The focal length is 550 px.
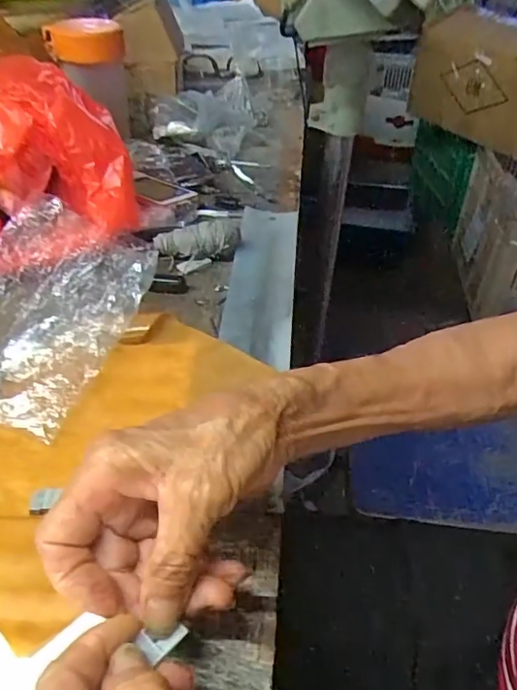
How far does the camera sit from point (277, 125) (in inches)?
29.88

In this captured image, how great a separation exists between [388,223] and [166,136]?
1400mm

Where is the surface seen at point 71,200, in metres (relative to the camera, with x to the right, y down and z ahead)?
(-0.173, -0.133, 0.514)

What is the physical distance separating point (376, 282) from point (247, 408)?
64.95 inches

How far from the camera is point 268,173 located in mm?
645

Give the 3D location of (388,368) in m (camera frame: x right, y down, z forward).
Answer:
(0.068, 0.012, 0.288)

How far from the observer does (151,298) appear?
0.45 metres

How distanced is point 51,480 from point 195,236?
24.2 cm

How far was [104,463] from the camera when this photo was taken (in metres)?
0.22

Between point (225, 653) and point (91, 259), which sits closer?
point (225, 653)

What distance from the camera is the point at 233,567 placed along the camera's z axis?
8.81 inches

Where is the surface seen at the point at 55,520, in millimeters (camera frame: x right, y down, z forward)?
(-80, 69, 218)

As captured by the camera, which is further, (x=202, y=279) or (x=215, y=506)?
(x=202, y=279)

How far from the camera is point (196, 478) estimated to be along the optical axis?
20.9 cm

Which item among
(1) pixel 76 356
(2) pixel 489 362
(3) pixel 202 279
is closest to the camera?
(2) pixel 489 362

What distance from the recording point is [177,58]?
0.77 metres

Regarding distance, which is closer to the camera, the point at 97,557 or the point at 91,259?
the point at 97,557

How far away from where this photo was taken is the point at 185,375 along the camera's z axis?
1.195 ft

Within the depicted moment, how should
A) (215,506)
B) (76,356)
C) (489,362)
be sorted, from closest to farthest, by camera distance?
1. (215,506)
2. (489,362)
3. (76,356)

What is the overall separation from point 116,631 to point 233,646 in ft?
0.21

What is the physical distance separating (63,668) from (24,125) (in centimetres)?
39.9

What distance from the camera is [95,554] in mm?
228

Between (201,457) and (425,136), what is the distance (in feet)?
6.04
